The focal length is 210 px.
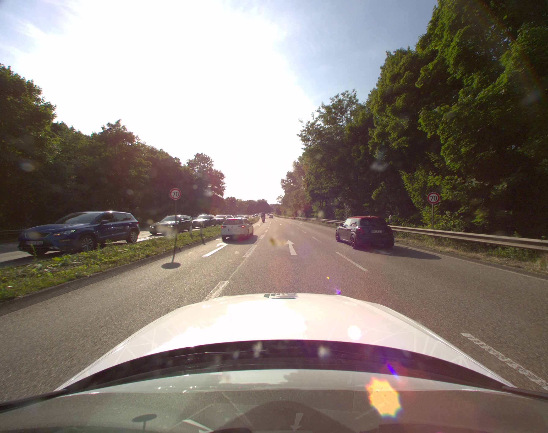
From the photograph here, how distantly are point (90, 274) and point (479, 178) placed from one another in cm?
1667

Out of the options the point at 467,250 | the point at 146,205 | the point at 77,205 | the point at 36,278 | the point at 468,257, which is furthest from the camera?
the point at 146,205

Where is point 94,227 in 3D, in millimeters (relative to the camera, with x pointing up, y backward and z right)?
(-454, -7943, -7106)

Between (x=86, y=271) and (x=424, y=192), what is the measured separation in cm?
1669

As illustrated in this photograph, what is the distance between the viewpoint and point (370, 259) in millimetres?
6965

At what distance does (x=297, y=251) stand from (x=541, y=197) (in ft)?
38.9

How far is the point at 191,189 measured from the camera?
4929 centimetres

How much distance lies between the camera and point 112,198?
2973 cm

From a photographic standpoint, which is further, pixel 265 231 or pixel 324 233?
pixel 265 231

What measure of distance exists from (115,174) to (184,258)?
26023 mm

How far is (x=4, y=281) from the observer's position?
417 centimetres

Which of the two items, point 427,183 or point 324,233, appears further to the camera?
point 324,233

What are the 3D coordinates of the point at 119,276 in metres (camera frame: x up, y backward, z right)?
(-1.61, -5.46, -4.22)

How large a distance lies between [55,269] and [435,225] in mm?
15342

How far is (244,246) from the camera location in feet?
34.4

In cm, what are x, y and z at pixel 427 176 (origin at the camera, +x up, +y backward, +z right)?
(241, -1285, 936)

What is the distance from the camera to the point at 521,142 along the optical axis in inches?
383

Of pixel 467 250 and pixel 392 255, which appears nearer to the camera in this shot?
pixel 392 255

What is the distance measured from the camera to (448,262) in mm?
6212

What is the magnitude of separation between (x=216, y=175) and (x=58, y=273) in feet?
209

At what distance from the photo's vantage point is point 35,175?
15682 millimetres

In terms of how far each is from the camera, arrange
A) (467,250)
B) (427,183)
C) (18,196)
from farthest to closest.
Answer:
(18,196)
(427,183)
(467,250)

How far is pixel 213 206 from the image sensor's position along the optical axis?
7098 centimetres
